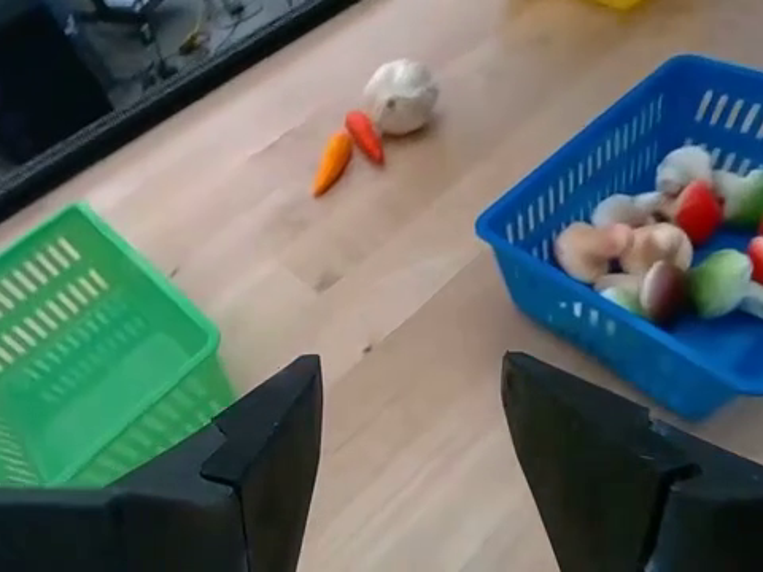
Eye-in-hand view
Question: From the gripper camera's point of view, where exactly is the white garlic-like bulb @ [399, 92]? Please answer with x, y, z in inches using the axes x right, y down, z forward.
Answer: (1.0, -4.9, 12.7)

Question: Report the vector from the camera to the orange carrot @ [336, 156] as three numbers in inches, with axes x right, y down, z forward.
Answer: (-0.6, -3.4, 13.1)

